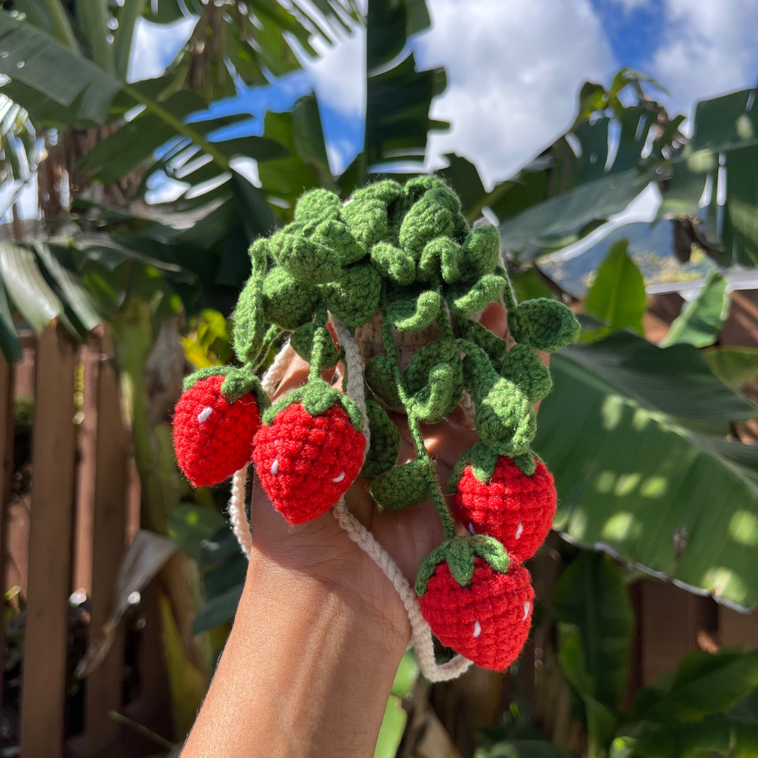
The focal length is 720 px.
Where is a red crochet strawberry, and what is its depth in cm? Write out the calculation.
Position in the image: (476, 600)
Endpoints: (445, 541), (510, 664)
Apparent size = √((510 - 445)² + (664 - 541)²) = 139 px
Actual size ≈ 5.0 cm
Depth = focal length · actual size / apparent size = 720 · 5.0 / 139 = 25.9 cm
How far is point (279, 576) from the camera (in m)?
0.287
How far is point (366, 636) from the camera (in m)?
0.283
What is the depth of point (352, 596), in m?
0.286
